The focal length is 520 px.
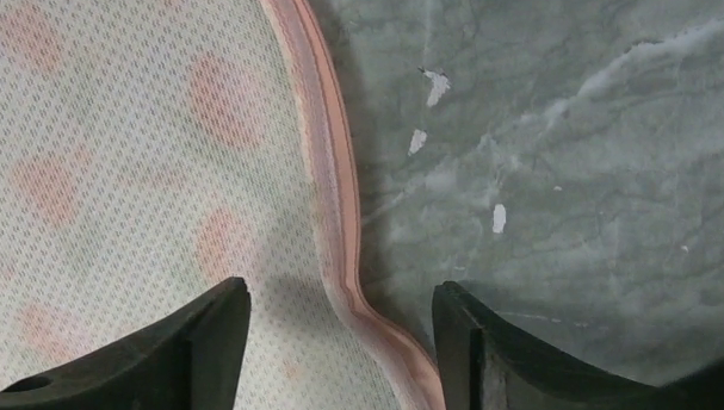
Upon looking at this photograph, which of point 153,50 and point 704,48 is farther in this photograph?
point 153,50

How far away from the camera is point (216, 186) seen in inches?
6.25

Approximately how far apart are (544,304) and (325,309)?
6.5 centimetres

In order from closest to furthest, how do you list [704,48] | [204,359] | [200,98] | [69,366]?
[69,366], [204,359], [704,48], [200,98]

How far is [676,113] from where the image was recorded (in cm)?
13.5

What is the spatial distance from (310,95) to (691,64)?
99mm

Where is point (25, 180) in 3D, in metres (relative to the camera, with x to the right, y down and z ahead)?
(-0.108, -0.008, 0.165)

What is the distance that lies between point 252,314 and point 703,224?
13.2 cm

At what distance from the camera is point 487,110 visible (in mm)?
142

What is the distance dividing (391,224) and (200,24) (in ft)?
0.26

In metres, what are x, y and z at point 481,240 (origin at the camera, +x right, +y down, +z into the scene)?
(0.034, 0.010, 0.148)

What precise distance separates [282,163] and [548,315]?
0.293ft

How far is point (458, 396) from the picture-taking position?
108 mm

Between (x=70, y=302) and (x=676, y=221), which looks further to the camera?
(x=70, y=302)

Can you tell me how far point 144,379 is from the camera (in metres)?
0.08

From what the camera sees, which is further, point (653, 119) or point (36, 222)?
point (36, 222)

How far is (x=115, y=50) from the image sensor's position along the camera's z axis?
0.516ft

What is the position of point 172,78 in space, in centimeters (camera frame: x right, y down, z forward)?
(-5.7, -3.8, 15.5)

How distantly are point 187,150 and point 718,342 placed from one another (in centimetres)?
16.3

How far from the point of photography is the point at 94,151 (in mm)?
163

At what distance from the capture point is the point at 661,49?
13.3 cm

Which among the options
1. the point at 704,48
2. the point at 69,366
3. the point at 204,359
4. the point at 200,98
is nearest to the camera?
the point at 69,366

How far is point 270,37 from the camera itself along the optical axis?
5.87 inches
